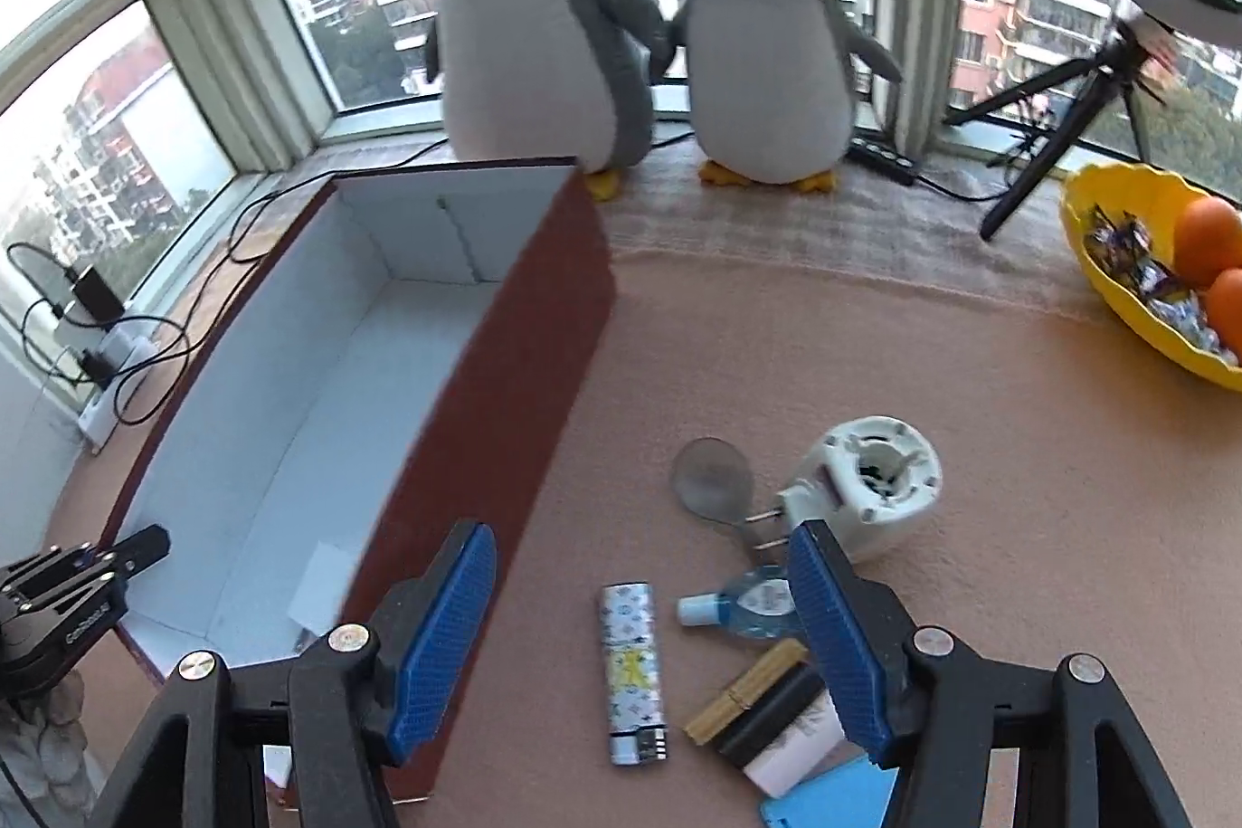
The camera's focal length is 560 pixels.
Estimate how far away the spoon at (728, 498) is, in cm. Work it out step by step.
Physical span ≈ 3.1 cm
Endpoints: (711, 522), (751, 470)
Apparent span = sqrt((751 - 711)^2 + (522 - 470)^2) = 66 px
Depth = focal length * physical span / apparent span = 560 * 3.1 / 66 = 26.3 cm
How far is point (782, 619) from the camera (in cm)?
20.9
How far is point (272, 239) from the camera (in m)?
0.490
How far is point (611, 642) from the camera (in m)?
0.222
